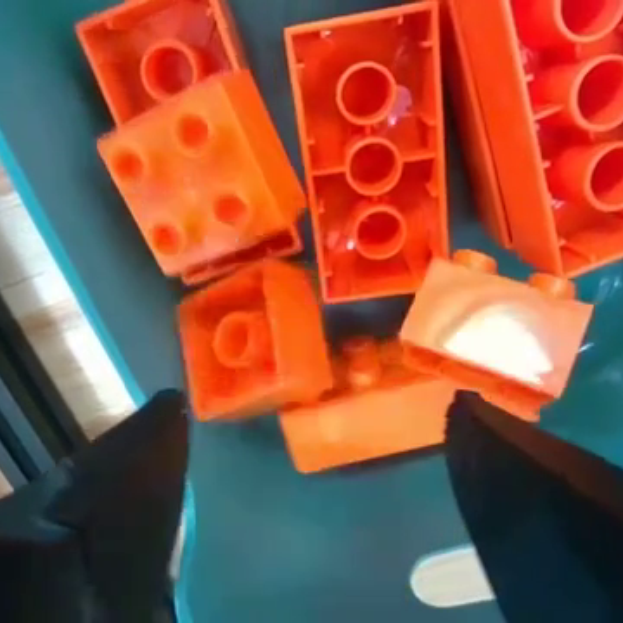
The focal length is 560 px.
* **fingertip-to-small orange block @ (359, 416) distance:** 35 millimetres.
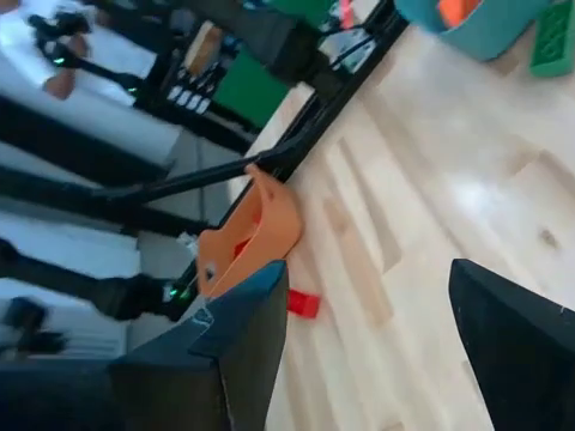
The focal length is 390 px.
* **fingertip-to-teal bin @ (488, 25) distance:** 350 millimetres.
